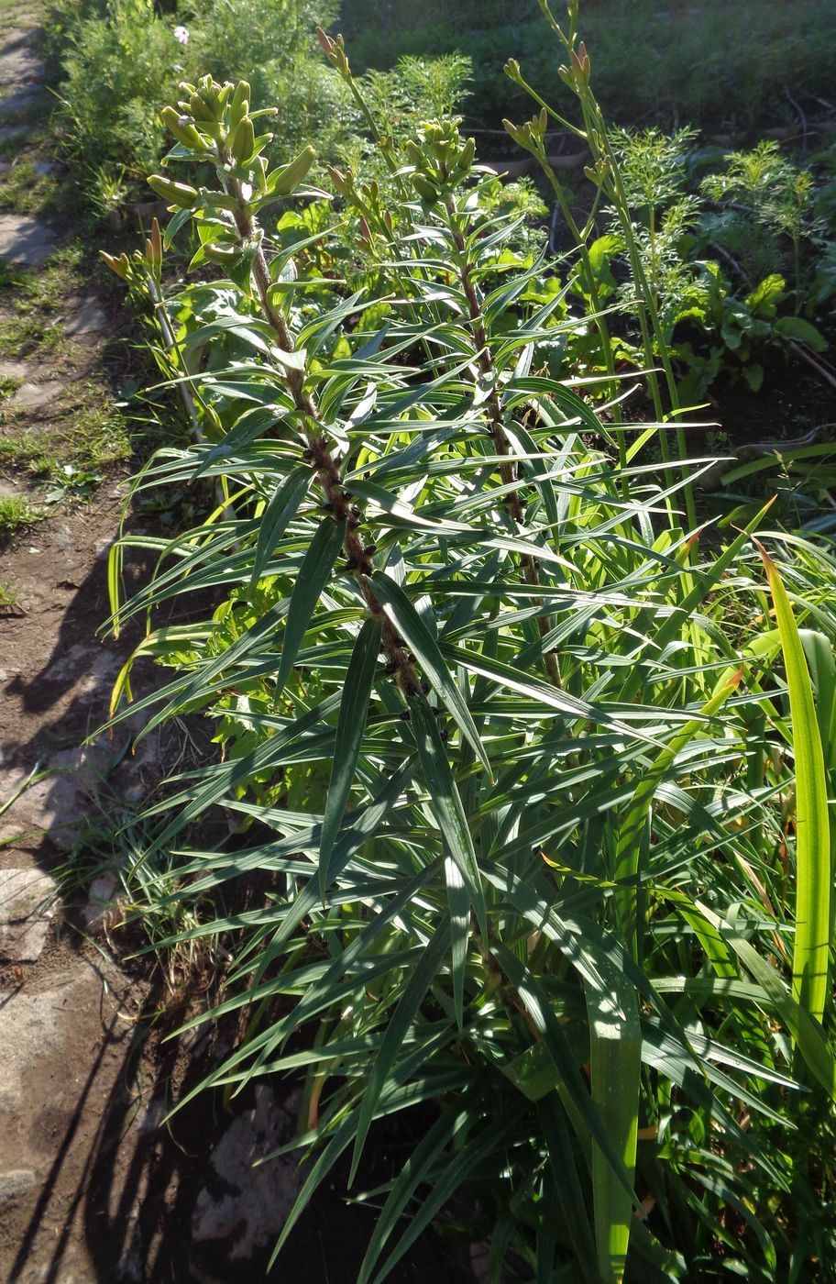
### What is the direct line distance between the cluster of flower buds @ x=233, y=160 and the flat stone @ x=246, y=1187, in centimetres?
Approx. 76.2 centimetres

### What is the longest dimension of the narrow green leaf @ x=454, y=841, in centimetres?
Approx. 16.0 centimetres

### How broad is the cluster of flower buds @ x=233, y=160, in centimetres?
Approx. 9.1 centimetres

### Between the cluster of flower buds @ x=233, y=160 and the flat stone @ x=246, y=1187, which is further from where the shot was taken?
The flat stone

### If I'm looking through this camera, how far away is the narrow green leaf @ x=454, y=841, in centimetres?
Approx. 53.2 centimetres

